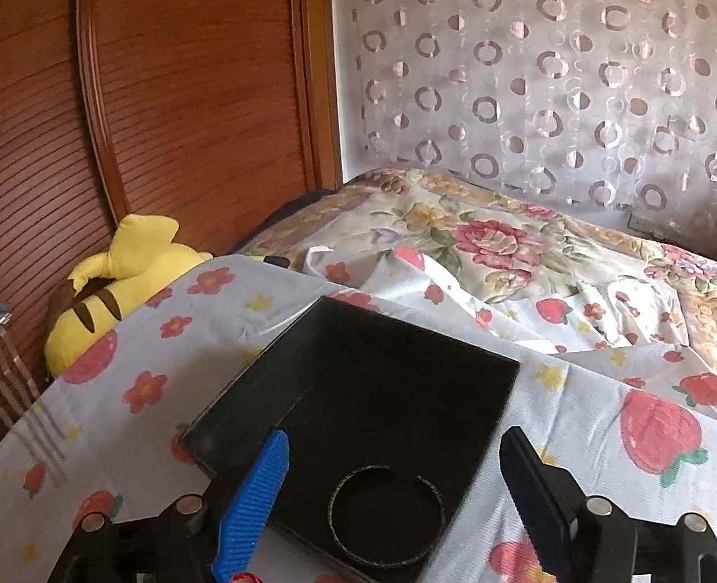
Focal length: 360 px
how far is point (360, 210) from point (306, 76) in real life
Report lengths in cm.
53 cm

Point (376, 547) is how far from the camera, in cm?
15 cm

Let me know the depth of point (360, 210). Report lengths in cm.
106 cm

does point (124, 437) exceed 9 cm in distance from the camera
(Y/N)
Y

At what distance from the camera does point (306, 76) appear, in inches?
42 in

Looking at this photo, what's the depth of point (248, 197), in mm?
1059 mm

